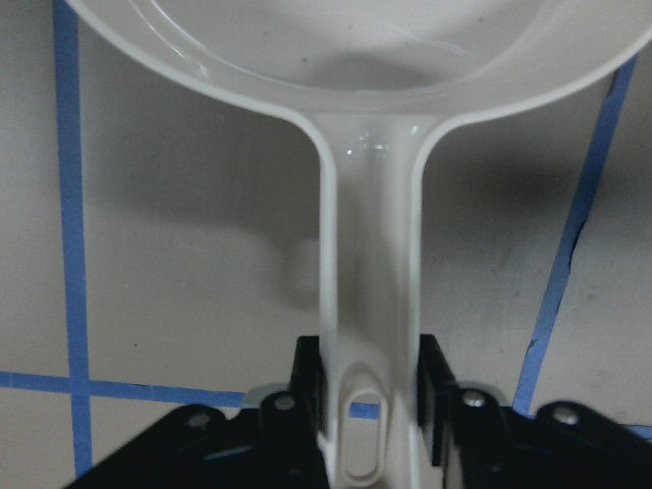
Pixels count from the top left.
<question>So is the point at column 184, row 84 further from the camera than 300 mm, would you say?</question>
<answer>no</answer>
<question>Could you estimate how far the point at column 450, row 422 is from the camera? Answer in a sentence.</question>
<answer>Judging by eye, the point at column 450, row 422 is 105 mm from the camera.</answer>
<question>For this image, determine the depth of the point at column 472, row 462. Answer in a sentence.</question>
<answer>The point at column 472, row 462 appears at a camera distance of 84 mm.</answer>
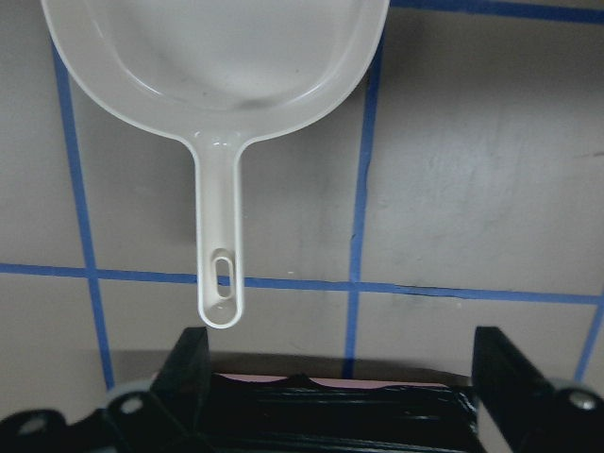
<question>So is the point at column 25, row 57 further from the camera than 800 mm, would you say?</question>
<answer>no</answer>
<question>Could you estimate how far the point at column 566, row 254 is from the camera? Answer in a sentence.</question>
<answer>Judging by eye, the point at column 566, row 254 is 396 mm from the camera.</answer>
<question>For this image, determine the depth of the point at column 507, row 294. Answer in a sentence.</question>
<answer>The point at column 507, row 294 appears at a camera distance of 410 mm.</answer>
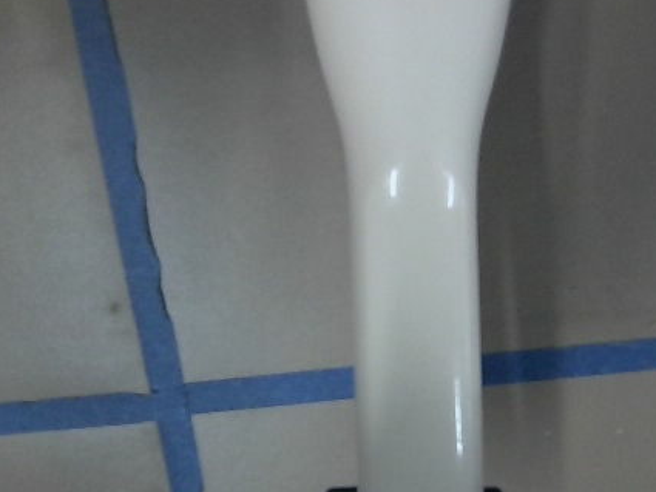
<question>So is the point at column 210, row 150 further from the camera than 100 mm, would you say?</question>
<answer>yes</answer>
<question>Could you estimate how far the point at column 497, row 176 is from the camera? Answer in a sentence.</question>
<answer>Judging by eye, the point at column 497, row 176 is 181 mm from the camera.</answer>
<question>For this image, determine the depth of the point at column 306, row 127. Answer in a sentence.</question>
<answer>The point at column 306, row 127 appears at a camera distance of 179 mm.</answer>
